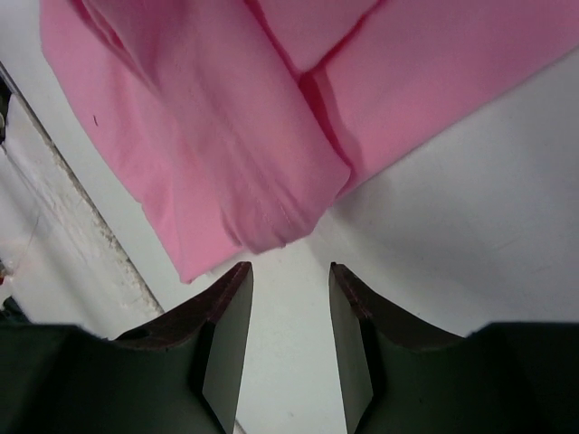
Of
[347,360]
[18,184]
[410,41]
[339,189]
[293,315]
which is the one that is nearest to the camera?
[347,360]

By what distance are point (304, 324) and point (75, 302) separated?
415 millimetres

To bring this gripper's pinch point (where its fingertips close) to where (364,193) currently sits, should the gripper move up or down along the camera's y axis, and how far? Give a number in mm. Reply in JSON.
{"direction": "up", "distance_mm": 31}

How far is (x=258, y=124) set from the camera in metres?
0.143

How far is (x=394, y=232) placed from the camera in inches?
6.40

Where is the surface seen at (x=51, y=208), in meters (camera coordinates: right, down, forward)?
(-0.269, -0.008, 0.404)

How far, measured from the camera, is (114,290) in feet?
1.287

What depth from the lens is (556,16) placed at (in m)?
0.099

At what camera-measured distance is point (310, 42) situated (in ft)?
0.429

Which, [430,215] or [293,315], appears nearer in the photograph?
[430,215]

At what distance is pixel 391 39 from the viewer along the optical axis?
0.122m

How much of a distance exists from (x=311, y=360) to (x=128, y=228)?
0.640 feet

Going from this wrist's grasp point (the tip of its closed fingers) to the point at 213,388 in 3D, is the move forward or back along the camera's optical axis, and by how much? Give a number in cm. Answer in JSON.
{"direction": "back", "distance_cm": 6.6}

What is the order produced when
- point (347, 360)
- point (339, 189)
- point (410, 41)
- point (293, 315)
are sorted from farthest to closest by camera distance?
point (293, 315), point (339, 189), point (410, 41), point (347, 360)

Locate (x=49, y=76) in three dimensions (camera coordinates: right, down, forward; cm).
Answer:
(-19.2, -11.3, 28.6)

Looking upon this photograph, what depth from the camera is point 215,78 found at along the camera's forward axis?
0.147 m

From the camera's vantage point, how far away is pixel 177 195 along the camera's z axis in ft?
0.694

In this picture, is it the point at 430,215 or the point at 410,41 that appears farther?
the point at 430,215

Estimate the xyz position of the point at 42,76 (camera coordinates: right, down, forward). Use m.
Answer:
(-0.202, -0.115, 0.292)

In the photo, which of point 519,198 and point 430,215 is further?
point 430,215

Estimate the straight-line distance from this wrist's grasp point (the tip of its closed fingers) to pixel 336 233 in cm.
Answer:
4.4

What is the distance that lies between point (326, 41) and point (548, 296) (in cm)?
12.8

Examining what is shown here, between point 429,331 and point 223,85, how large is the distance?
121mm

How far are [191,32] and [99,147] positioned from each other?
126mm

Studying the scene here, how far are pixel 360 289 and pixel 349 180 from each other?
0.066 meters

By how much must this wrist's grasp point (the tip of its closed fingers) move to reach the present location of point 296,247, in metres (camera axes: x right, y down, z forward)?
(0.006, -0.003, 0.054)

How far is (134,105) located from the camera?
210mm
